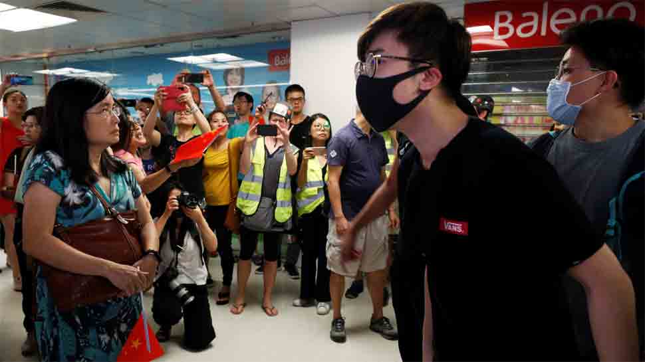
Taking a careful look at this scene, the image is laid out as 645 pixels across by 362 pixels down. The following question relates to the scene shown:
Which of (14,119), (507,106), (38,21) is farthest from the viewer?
(38,21)

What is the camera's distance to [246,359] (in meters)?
2.74

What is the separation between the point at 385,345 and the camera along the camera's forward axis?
9.80 ft

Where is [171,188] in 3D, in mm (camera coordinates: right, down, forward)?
(-1006, 49, 2717)

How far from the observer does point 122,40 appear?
694 centimetres

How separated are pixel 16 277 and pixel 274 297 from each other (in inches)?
98.4

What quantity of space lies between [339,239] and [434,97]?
207cm

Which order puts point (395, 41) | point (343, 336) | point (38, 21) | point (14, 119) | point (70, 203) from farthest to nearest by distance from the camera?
point (38, 21) → point (14, 119) → point (343, 336) → point (70, 203) → point (395, 41)

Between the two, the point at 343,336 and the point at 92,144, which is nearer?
the point at 92,144

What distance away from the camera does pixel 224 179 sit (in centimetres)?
359

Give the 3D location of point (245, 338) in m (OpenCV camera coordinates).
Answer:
(-0.57, 1.17, 3.03)

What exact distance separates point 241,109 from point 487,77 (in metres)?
2.96

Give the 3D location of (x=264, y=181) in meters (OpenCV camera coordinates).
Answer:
(-0.49, 0.00, 3.48)

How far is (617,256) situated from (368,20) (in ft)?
14.3

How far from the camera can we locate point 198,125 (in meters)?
3.47

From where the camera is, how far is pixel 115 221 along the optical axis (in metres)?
1.57

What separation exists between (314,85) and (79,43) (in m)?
4.78

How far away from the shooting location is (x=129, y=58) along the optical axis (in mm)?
7723

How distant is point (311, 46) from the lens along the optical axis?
5.38 meters

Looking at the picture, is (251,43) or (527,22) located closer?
(527,22)

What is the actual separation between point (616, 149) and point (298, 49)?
4.69m

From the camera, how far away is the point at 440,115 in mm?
997
